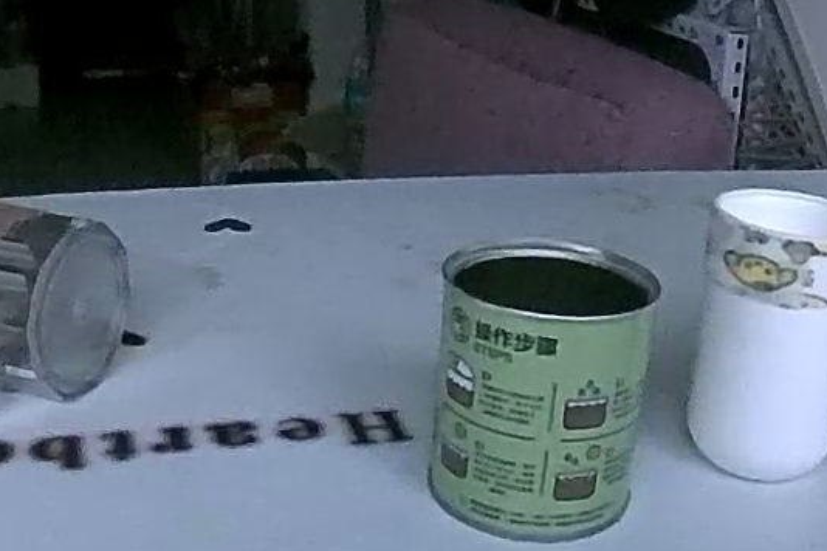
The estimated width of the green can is 7 cm.
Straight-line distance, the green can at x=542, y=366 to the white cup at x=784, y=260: 9 cm.
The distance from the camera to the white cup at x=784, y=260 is 36 cm.
